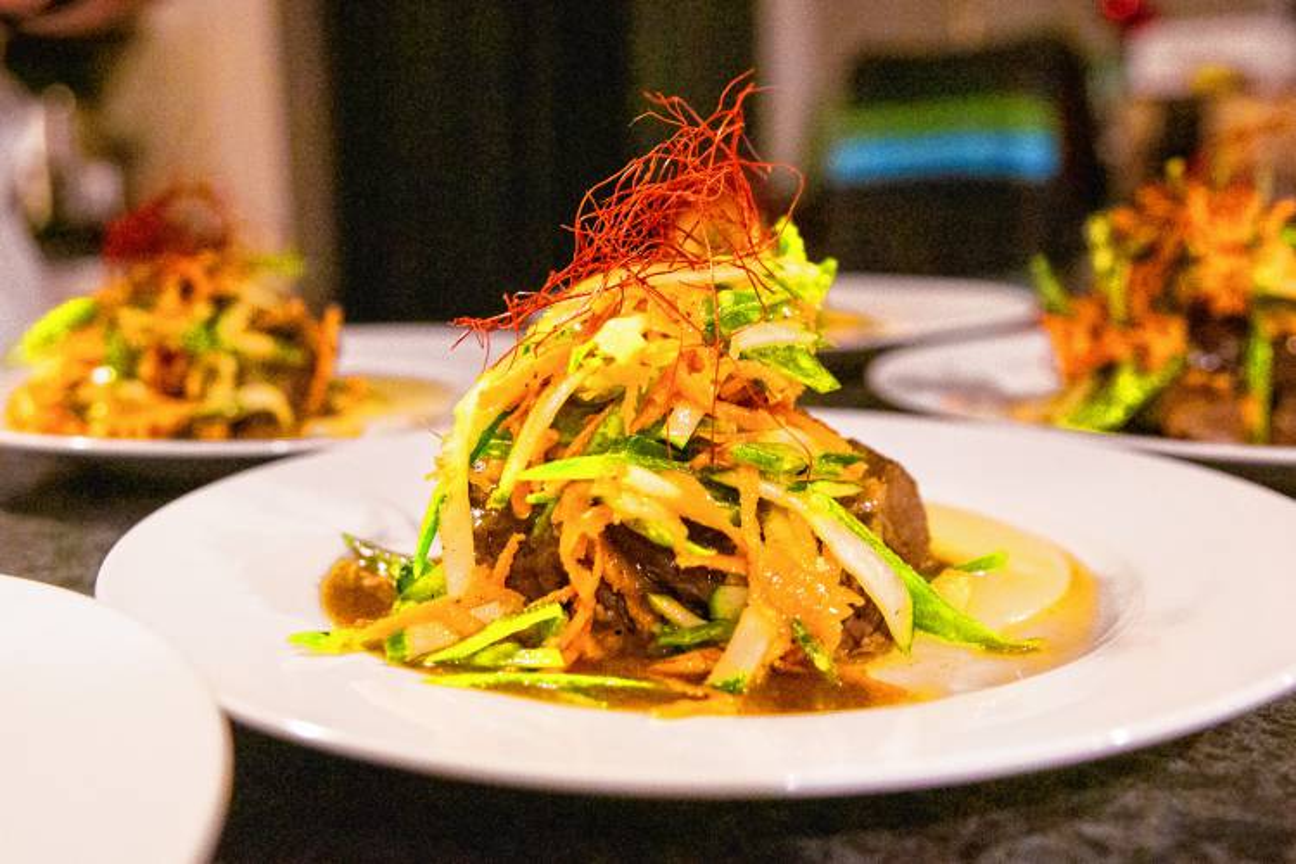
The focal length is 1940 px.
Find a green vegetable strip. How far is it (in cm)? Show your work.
Location: (540, 681)
Edge pixels: (424, 679), (664, 688)
Span in the image = √((664 − 424)² + (688 − 679)²) = 240 px
Actual span ≈ 4.4 cm
Depth = focal length × actual span ÷ span in the image = 1940 × 4.4 ÷ 240 = 35.6 cm
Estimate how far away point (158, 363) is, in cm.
61.1
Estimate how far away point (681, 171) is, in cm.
43.7
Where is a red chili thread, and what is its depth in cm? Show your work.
Location: (662, 211)
Edge pixels: (479, 339), (756, 90)
Span in the image = √((756 − 479)² + (339 − 90)²) = 372 px
Actual span ≈ 8.2 cm
Depth = focal length × actual span ÷ span in the image = 1940 × 8.2 ÷ 372 = 42.8 cm
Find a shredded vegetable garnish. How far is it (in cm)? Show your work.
Location: (662, 469)
Edge pixels: (600, 686), (750, 85)
Span in the image = √((750 − 600)² + (686 − 85)²) = 619 px
Actual span ≈ 12.5 cm
Depth = focal length × actual span ÷ span in the image = 1940 × 12.5 ÷ 619 = 39.2 cm
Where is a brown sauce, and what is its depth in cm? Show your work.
Location: (852, 678)
Edge pixels: (334, 622), (1094, 629)
Span in the image = √((1094 − 334)² + (629 − 622)²) = 760 px
Actual span ≈ 15.0 cm
Depth = focal length × actual span ÷ span in the image = 1940 × 15.0 ÷ 760 = 38.3 cm
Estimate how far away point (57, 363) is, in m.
0.61
